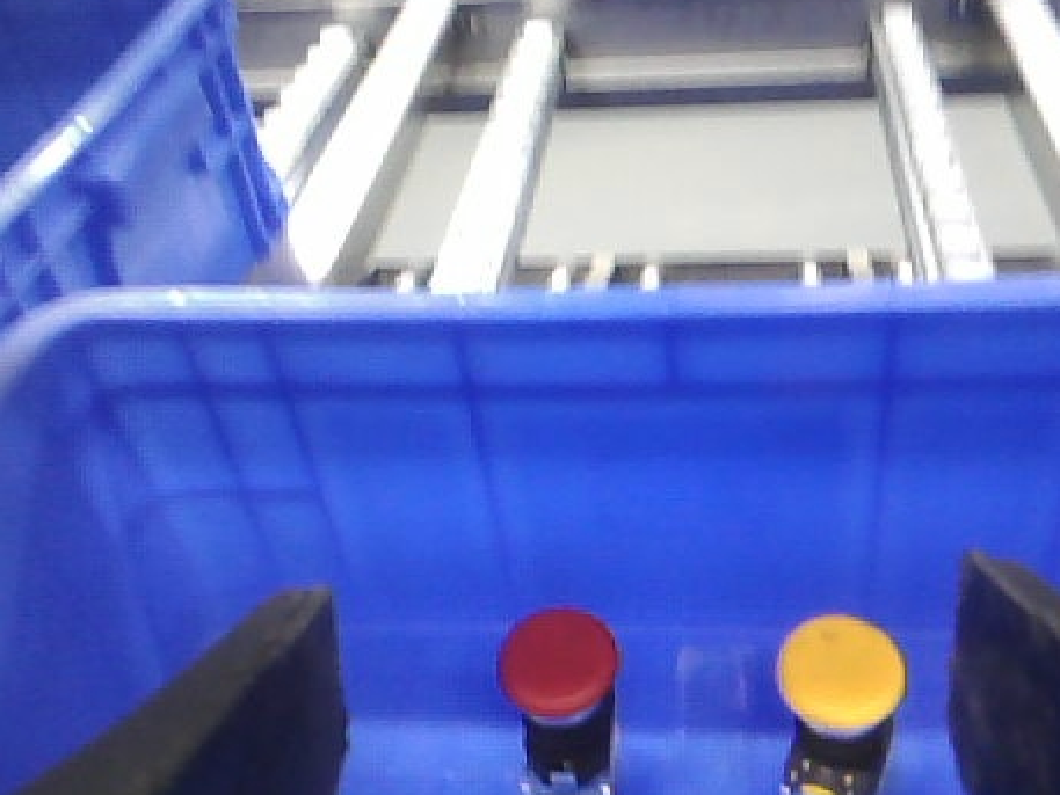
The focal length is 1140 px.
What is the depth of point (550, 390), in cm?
38.3
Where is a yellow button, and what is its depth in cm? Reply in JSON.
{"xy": [843, 673], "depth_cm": 35.0}
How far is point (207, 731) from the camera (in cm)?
8.5
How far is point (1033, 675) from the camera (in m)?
0.10
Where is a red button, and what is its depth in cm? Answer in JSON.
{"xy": [560, 657], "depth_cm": 36.4}
